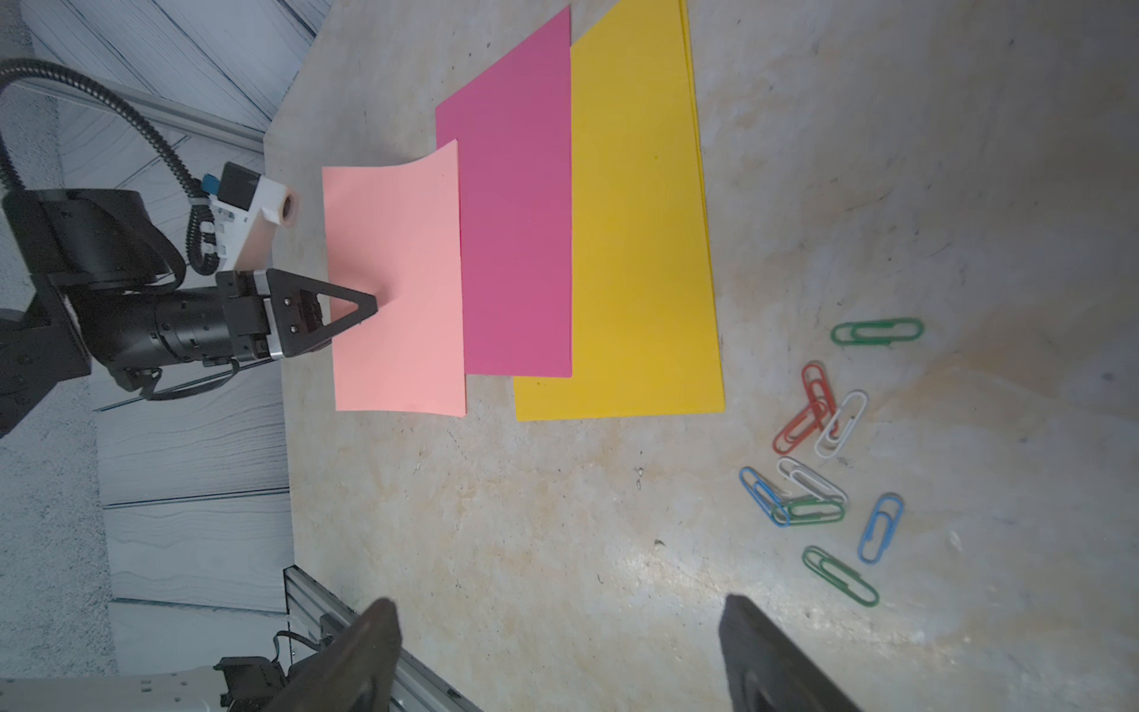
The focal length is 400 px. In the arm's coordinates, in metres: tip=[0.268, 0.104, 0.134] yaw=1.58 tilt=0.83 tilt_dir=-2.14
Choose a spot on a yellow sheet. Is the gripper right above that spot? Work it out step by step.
Yellow sheet: at (640, 247)
Where the gripper would land: (746, 484)
Gap right in the picture ≈ -0.056 m
Gap up in the picture ≈ 0.112 m
Picture right, in the arm's axes = (cos(yaw), sin(yaw)) = (cos(1.58), sin(1.58)) = (-0.009, 1.000)
Picture up, in the arm's axes = (-sin(yaw), cos(yaw)) = (-1.000, -0.009)
Move = gap right · picture right + gap up · picture up = -0.056 · (-0.009, 1.000) + 0.112 · (-1.000, -0.009) = (-0.111, -0.057) m
New position = tip + move = (0.268, 0.104) + (-0.111, -0.057) = (0.157, 0.047) m
Distance to move = √((-0.111)² + (-0.057)²) = 0.125 m
Lined up (within 0.02 m)? 0.125 ≥ 0.02, so no
